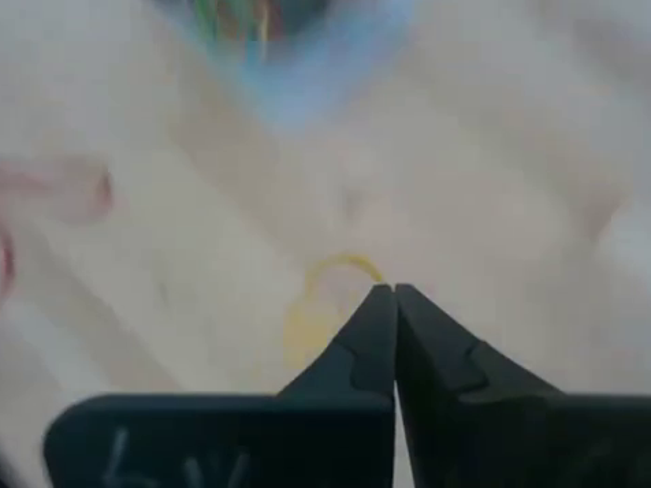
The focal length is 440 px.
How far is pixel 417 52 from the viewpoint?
288 millimetres

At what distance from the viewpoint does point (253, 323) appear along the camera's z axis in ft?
0.840

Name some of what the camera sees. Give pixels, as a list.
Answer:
- yellow band [327, 293]

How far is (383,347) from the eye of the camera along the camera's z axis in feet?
0.250

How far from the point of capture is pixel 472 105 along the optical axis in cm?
27.8

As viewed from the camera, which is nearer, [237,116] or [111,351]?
[111,351]

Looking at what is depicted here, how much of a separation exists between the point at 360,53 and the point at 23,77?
0.220 metres

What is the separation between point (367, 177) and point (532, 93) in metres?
0.121

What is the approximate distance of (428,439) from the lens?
75 millimetres

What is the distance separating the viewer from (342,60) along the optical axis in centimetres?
28.9

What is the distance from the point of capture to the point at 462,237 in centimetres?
26.1

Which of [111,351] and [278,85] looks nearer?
[111,351]

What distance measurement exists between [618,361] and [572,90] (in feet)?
0.554

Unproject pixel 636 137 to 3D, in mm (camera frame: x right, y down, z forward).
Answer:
(196, -67, 268)

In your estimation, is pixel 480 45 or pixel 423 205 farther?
pixel 480 45

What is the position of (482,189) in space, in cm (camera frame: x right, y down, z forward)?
(9.6, -3.3, 26.6)

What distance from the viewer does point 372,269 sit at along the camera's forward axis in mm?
259

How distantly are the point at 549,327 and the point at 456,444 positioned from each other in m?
0.216
